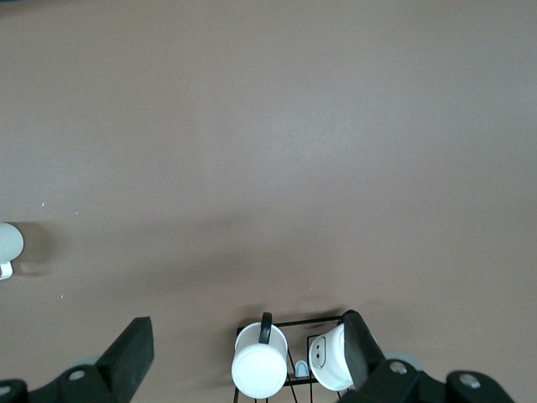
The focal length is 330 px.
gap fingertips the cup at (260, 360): 0.384 meters
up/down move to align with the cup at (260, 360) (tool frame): down 0.222 meters
